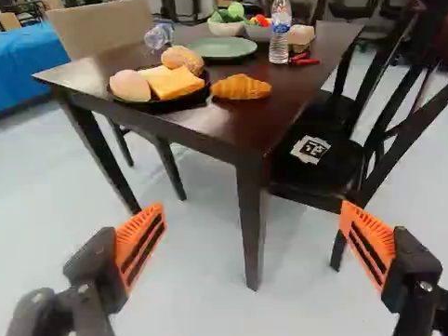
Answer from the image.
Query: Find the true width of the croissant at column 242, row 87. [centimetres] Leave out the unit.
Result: 6.0
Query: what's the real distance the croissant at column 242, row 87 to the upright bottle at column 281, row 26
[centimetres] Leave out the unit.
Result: 27.8
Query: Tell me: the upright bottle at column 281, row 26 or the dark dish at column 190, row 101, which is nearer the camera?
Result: dark dish
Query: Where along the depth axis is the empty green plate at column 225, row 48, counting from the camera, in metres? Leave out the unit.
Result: 0.833
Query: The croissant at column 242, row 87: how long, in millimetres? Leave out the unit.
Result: 142
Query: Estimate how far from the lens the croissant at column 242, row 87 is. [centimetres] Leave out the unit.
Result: 50.7
